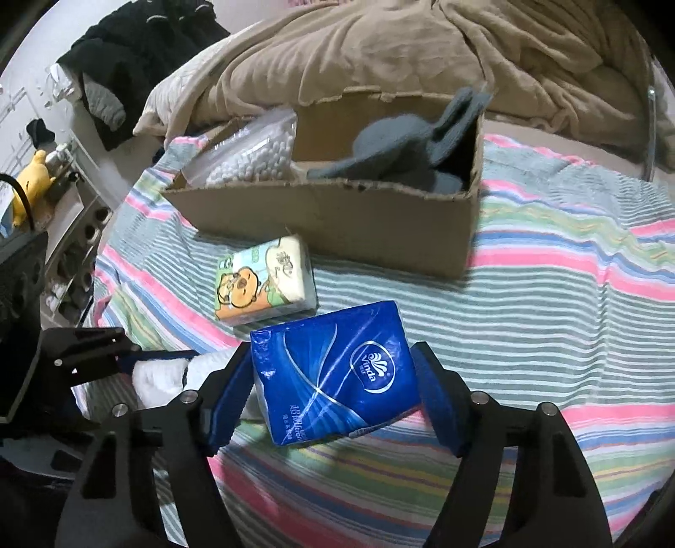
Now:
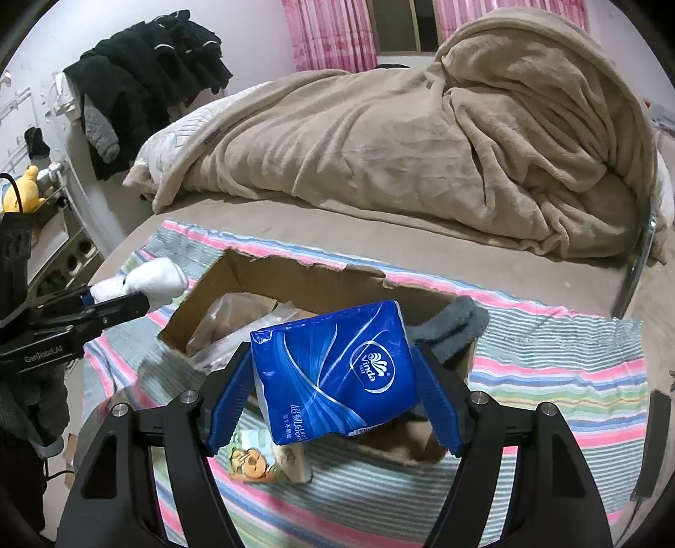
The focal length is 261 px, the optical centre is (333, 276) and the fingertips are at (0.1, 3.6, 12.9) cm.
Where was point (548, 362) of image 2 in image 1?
[576, 200]
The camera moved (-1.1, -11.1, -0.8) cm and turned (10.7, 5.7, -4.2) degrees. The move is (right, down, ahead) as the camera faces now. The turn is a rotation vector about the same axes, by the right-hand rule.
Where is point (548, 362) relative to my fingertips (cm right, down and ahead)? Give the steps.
Match in image 1: (576, 200)
Lens distortion: too large to triangulate
Depth by eye ~ 19.0 cm
Right of the camera ~ 22.3 cm
Down from the camera ~ 8.9 cm
From the fingertips = (right, down, depth) - fingertips = (22.3, 8.9, 19.0) - (0.1, 3.6, 12.9) = (22.2, 5.3, 6.1) cm
Between the fingers? no
